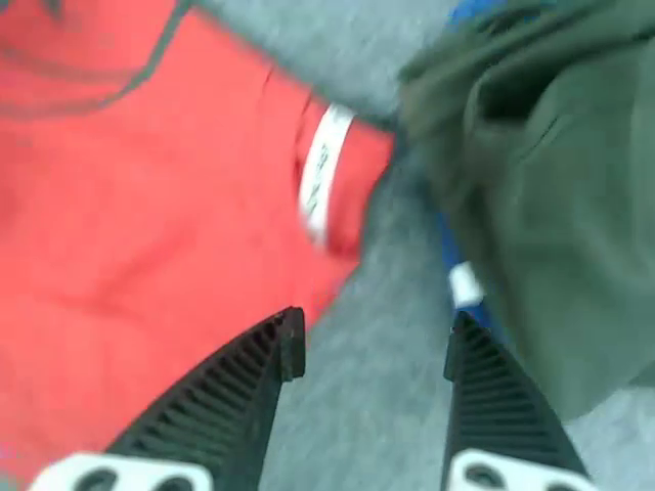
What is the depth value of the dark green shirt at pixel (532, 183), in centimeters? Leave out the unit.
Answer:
14.7
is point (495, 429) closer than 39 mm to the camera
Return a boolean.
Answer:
False
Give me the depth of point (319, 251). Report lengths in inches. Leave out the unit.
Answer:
8.0
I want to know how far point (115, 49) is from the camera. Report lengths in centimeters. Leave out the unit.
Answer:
17.7
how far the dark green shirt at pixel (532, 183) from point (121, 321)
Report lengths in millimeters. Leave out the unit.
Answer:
170
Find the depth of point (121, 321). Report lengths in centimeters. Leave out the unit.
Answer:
19.8
